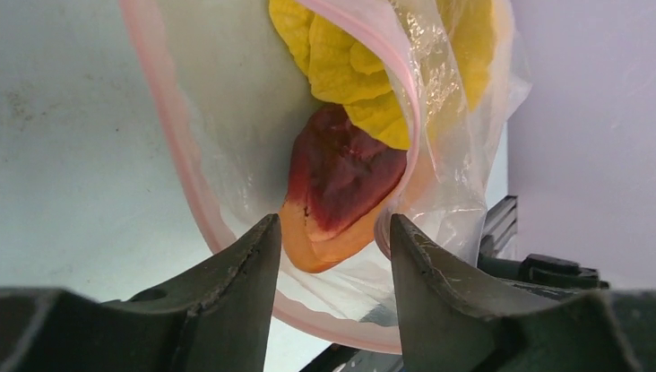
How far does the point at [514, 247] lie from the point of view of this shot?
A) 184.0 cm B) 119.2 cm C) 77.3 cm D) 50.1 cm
C
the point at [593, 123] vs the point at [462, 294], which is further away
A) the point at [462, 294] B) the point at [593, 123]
B
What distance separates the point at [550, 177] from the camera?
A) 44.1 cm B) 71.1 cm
B
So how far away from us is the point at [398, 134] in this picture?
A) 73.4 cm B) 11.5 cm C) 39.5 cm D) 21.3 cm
D
